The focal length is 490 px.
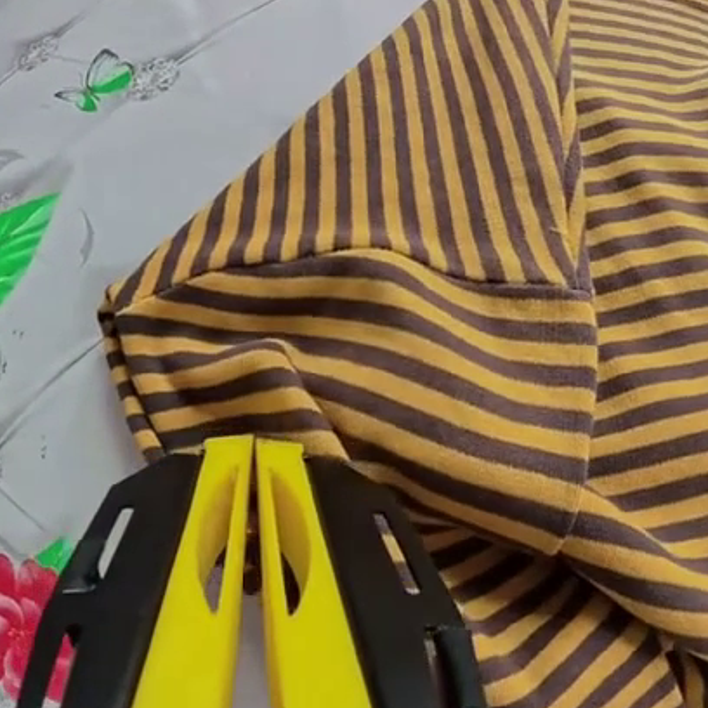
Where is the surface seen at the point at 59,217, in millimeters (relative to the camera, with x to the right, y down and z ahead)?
(-136, -71, 203)

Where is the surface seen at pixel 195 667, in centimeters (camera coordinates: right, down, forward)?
(-2.2, 4.5, 5.8)

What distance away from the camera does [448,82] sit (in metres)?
0.181

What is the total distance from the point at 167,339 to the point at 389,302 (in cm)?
7.6

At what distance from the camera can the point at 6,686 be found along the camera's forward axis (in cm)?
14.8

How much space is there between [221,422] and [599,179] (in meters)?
0.175

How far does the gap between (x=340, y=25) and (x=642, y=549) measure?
254mm

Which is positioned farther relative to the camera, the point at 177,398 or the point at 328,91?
the point at 328,91

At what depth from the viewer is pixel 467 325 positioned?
0.146 meters

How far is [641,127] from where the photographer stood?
0.606 feet

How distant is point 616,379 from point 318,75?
0.179m

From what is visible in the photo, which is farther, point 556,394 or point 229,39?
point 229,39

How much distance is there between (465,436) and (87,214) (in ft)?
0.625

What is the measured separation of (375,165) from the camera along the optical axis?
0.174 meters

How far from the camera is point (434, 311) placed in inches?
5.69

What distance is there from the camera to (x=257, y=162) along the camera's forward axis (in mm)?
187

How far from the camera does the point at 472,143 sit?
0.171 m

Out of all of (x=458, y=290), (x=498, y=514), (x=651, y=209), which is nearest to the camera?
(x=498, y=514)

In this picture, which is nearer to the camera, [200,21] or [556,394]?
[556,394]

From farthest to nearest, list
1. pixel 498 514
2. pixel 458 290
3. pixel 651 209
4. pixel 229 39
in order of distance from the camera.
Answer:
1. pixel 229 39
2. pixel 651 209
3. pixel 458 290
4. pixel 498 514

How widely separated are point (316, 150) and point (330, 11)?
0.357 feet

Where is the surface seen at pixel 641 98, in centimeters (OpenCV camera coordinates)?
(13.3, -11.9, 19.1)

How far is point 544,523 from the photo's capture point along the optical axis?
12.1 centimetres
